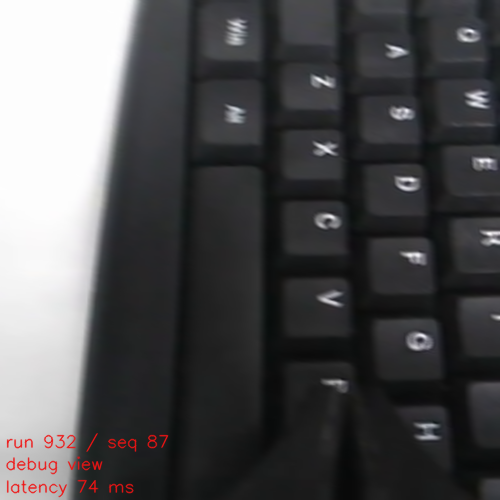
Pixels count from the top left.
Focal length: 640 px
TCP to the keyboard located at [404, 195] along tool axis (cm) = 4.6
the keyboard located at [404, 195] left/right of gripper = right
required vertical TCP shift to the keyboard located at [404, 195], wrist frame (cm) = up: 4.1
